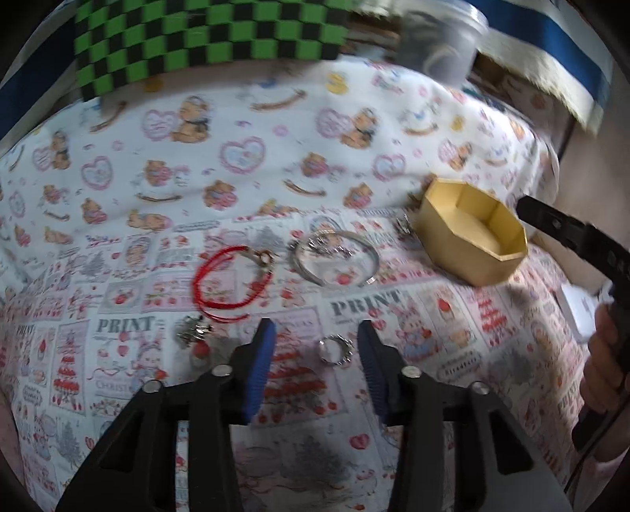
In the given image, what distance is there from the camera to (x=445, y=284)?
183mm

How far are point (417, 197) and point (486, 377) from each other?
7.74 inches

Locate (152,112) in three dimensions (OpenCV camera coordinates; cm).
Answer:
(-11.2, -10.5, 11.7)

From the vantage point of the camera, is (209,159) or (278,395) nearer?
(278,395)

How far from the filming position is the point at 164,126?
12.8 centimetres

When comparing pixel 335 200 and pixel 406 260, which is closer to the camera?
pixel 406 260

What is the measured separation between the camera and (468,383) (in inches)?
4.91

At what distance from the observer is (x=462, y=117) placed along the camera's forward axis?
17.0 centimetres

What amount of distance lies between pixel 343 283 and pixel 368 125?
0.13 m

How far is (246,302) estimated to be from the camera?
0.15 m

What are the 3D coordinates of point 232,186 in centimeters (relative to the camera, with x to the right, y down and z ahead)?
(-6.8, -6.4, 18.8)

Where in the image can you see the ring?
(334,349)

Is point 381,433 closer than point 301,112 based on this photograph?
Yes

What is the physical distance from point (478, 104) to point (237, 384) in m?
0.29

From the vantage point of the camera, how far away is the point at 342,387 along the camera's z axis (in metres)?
0.12

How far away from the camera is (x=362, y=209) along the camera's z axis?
240 millimetres

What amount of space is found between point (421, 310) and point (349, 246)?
8.0 cm

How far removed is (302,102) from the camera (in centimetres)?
14.6
